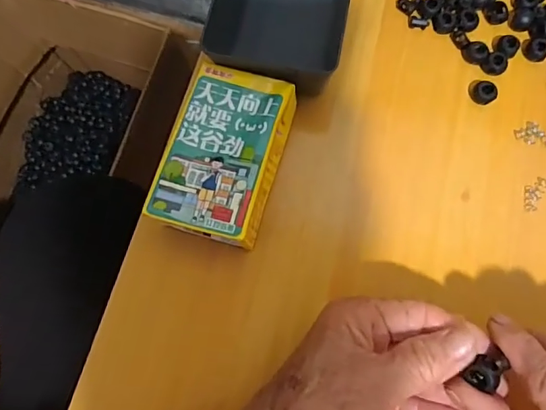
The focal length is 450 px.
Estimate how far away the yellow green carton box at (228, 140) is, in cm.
29.9
